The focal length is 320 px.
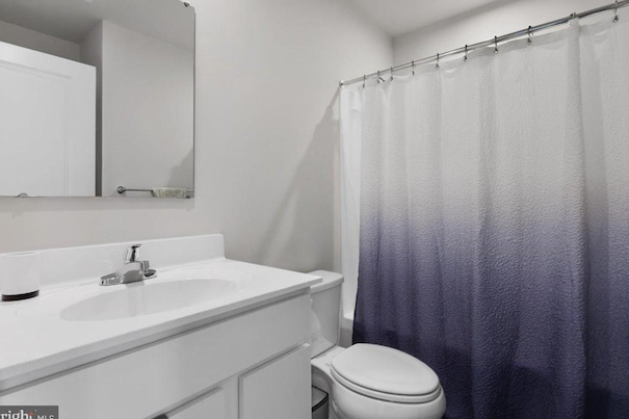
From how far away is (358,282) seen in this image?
5.96ft

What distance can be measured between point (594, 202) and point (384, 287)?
0.99 metres

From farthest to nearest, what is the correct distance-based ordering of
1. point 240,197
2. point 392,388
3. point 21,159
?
point 240,197 → point 392,388 → point 21,159

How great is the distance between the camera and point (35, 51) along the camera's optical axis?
37.7 inches

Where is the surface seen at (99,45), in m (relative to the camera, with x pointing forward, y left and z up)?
(1.08, 0.73, 0.56)

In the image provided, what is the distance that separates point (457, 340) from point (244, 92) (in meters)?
1.56

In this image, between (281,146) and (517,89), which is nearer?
(517,89)

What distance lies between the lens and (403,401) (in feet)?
3.79

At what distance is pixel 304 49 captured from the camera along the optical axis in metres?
1.80

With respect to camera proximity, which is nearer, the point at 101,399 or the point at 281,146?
the point at 101,399

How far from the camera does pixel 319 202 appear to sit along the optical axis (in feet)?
6.32

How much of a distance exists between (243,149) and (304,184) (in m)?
0.45

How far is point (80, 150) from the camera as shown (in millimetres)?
1037

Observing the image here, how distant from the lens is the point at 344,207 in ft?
6.42

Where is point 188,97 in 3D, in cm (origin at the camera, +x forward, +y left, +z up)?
(128, 51, 45)

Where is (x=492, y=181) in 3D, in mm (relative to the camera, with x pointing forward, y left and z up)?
(1405, -797, 126)

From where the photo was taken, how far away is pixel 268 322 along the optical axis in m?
0.89

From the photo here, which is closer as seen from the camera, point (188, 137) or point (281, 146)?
point (188, 137)

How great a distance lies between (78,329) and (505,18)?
8.99 ft

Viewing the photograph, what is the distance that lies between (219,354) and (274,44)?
58.4 inches

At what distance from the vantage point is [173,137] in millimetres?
1246

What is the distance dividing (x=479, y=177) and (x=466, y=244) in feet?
1.05

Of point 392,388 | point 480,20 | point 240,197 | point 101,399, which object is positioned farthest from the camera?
point 480,20
